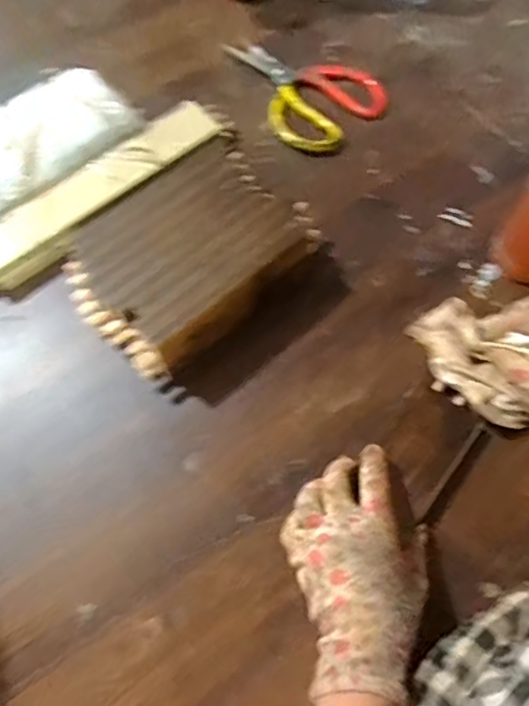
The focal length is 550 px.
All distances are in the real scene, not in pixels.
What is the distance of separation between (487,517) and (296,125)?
1.469ft

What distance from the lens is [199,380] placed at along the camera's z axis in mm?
539

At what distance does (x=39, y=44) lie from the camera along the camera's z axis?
711 mm

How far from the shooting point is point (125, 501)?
462 millimetres

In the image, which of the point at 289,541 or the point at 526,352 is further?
the point at 526,352

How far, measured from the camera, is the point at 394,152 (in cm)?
60.7

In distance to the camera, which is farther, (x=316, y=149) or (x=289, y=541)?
(x=316, y=149)

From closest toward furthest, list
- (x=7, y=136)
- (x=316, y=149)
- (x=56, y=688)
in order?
(x=56, y=688), (x=7, y=136), (x=316, y=149)

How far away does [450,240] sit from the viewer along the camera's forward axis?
0.557 meters

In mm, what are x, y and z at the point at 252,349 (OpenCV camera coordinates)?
(-12, -3, 546)

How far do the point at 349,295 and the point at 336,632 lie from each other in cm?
29.7

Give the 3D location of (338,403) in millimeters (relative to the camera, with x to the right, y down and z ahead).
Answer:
(66, 45, 489)

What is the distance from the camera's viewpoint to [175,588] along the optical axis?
430 millimetres

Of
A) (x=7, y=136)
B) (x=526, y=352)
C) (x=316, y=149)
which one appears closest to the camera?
(x=526, y=352)

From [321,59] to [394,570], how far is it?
1.914 ft

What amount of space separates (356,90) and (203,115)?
18.6 centimetres

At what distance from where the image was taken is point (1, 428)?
0.489 metres

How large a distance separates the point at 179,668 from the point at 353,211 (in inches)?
17.58

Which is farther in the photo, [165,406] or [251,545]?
[165,406]

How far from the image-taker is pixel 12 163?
0.542 metres

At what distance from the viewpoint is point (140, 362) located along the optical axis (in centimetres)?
47.2

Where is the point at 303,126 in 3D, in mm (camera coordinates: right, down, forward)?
(44, -253, 618)

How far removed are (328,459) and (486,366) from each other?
0.535ft
